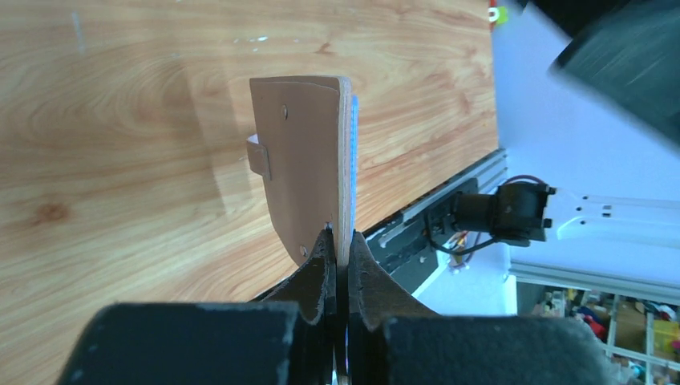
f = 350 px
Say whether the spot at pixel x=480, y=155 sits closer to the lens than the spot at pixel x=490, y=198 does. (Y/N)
N
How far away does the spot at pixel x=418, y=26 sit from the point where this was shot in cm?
approximately 48.4 centimetres
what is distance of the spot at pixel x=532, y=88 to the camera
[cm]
approximately 72.4 centimetres
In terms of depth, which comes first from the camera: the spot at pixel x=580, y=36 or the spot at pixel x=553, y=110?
the spot at pixel x=580, y=36
